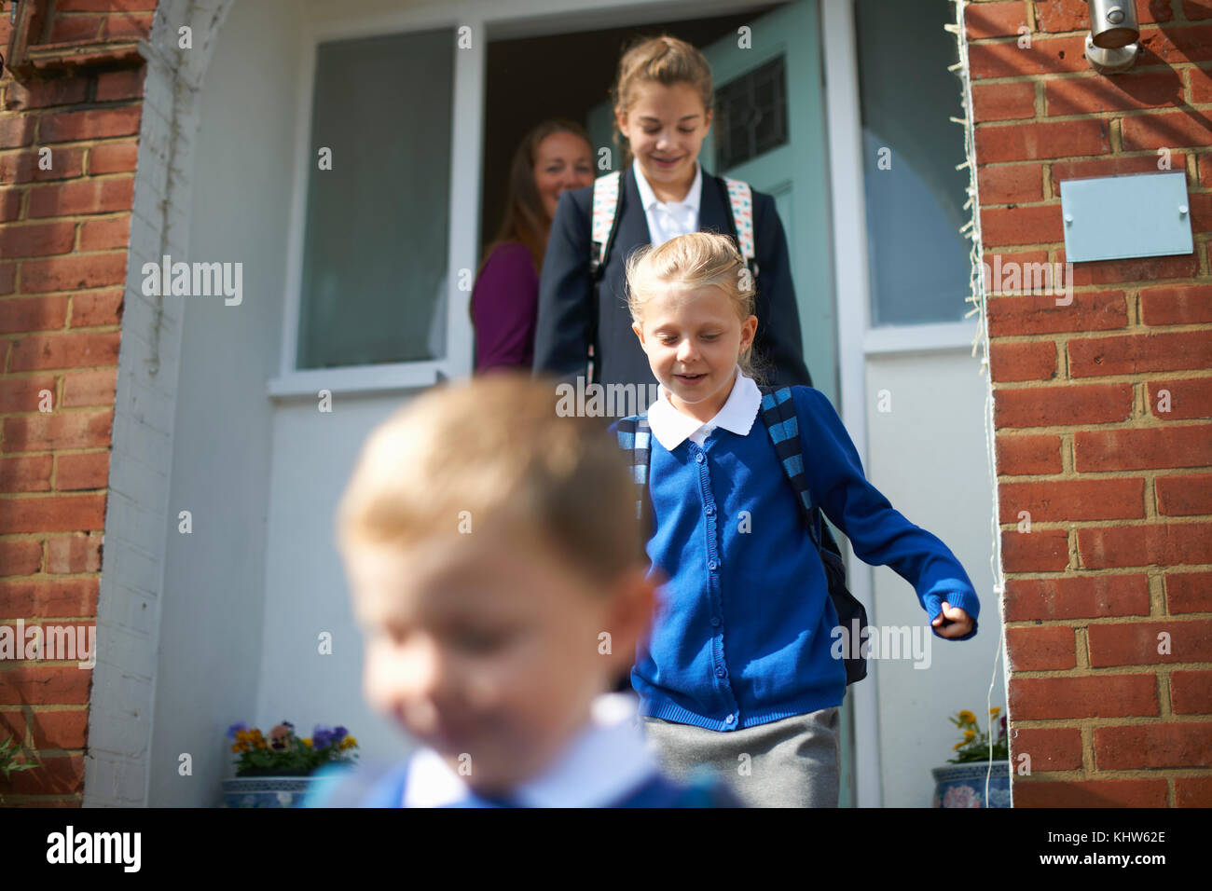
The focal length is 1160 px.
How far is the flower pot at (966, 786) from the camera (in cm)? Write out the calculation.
Opposite edges: (934, 786), (1010, 783)
True size: about 20.4 cm
Size in pixels = sqrt((1010 - 934)^2 + (786 - 783)^2) = 76 px
Depth = focal length * true size / size in pixels = 1160 * 20.4 / 76 = 311.4 cm
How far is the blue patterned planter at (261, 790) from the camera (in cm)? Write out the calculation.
Opposite edges: (221, 792), (307, 792)
True size: about 26.1 cm
Size in pixels = 307 - 221 = 86 px
Depth = focal length * true size / size in pixels = 1160 * 26.1 / 86 = 352.0 cm
